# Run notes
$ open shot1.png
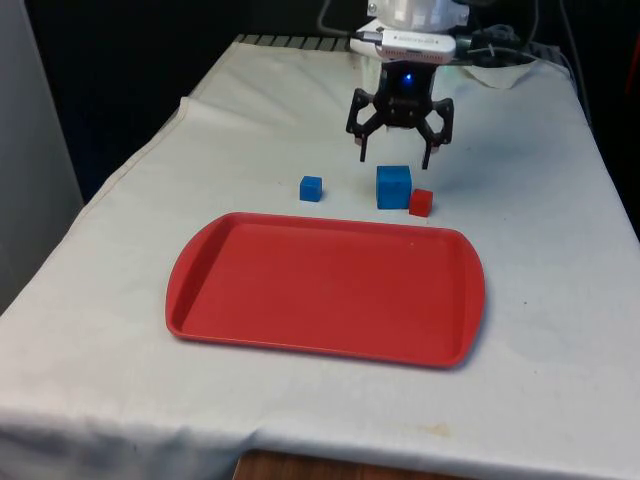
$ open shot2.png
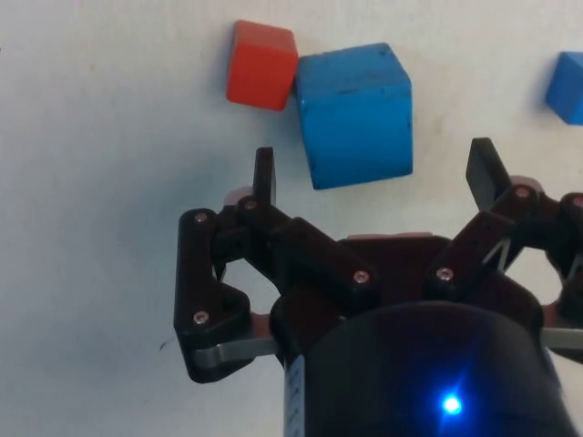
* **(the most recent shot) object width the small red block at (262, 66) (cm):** 3.0
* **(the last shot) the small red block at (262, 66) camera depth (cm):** 25.4
